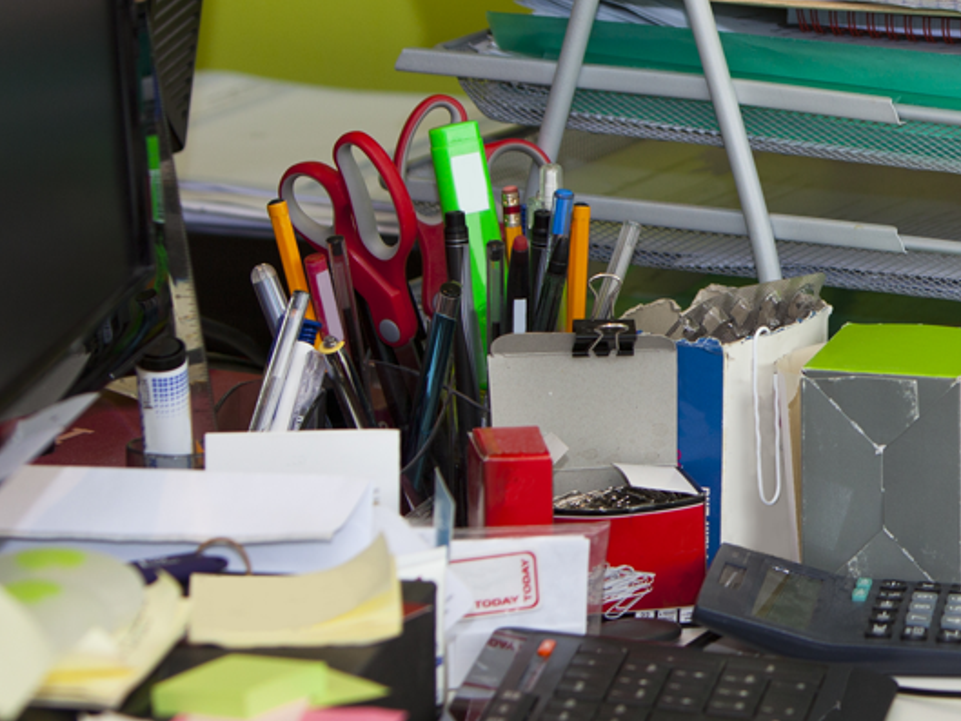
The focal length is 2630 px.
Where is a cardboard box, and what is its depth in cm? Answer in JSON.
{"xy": [613, 453], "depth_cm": 132.6}
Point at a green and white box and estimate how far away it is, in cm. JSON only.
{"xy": [901, 454], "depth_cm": 127.7}
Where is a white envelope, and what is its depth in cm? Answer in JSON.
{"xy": [186, 514], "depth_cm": 112.4}
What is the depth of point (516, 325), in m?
1.357
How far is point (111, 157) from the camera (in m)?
1.254
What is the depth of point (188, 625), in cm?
105.1
